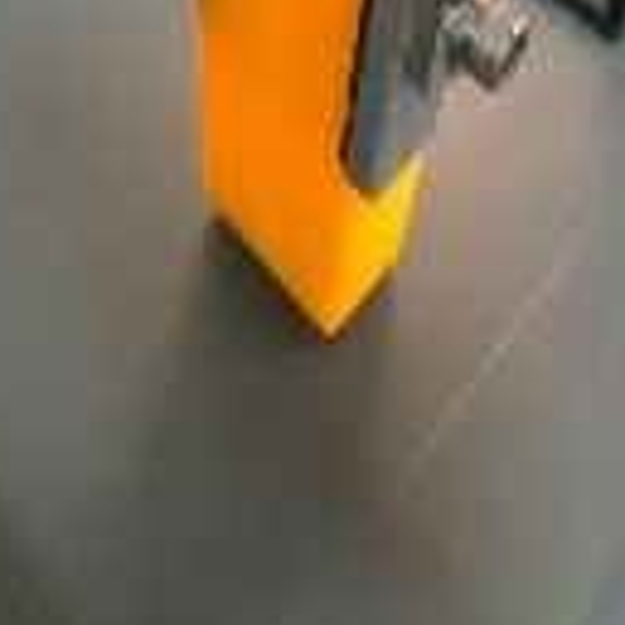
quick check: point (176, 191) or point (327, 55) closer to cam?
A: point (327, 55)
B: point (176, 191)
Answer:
A
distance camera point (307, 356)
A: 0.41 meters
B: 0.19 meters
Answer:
B
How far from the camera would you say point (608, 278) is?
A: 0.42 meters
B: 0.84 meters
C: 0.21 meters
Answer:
C
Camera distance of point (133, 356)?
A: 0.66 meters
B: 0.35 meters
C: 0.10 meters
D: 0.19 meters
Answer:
D
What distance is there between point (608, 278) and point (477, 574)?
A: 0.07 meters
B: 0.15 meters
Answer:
A
